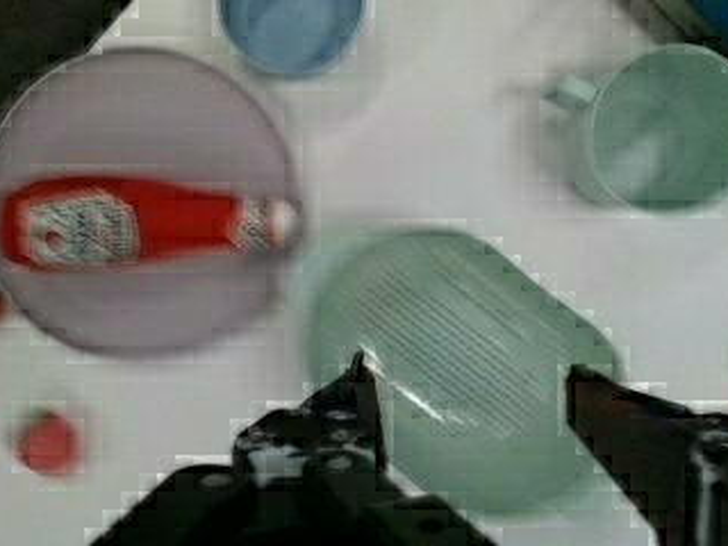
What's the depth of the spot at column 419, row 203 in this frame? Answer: Approximately 59.0 cm
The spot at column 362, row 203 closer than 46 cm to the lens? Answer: Nope
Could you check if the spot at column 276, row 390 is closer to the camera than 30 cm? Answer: Nope
